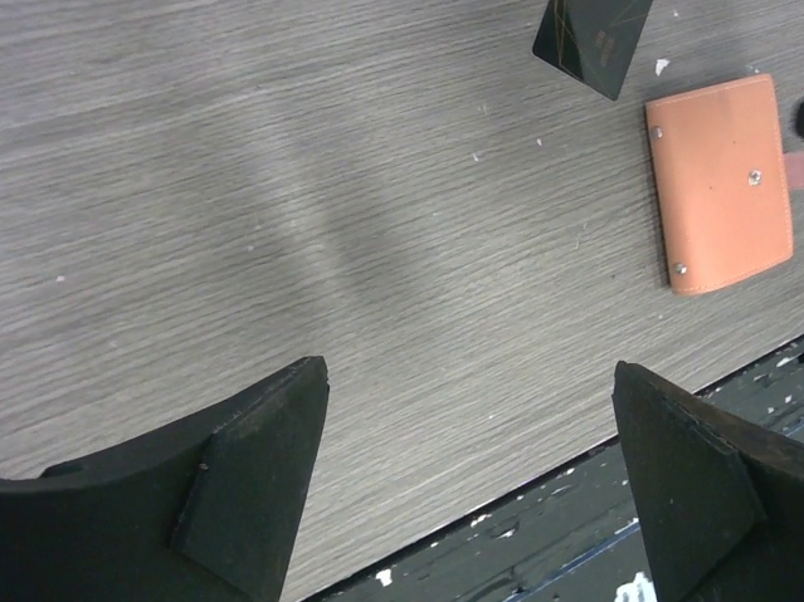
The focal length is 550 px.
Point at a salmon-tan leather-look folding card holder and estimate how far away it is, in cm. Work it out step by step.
Location: (727, 175)
Edge pixels: (725, 83), (770, 267)
Size in the image = √((770 - 725)² + (267 - 83)²) = 189 px
Physical size ≈ 10.4 cm
Distance from the camera = focal length · physical size / size in the image = 550 · 10.4 / 189 = 30.3 cm
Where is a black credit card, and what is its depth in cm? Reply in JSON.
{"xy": [590, 28], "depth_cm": 26.6}
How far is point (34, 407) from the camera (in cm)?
20.7
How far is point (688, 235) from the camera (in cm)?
28.7
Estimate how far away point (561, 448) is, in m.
0.31
